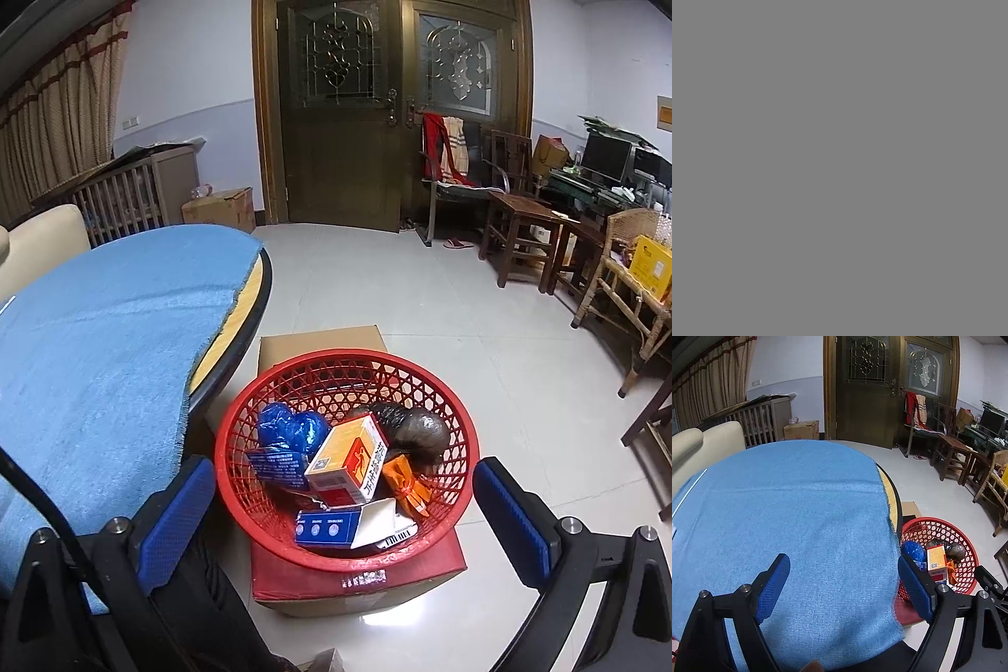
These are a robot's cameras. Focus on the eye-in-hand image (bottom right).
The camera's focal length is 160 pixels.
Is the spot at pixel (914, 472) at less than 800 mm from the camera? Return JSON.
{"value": false}
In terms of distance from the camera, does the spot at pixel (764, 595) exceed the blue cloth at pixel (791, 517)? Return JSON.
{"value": false}
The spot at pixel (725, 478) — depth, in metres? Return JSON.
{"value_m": 0.473}
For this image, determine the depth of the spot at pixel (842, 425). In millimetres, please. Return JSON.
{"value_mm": 2438}
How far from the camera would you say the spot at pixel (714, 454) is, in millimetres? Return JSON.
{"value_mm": 648}
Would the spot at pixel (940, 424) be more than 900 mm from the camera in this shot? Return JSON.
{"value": true}
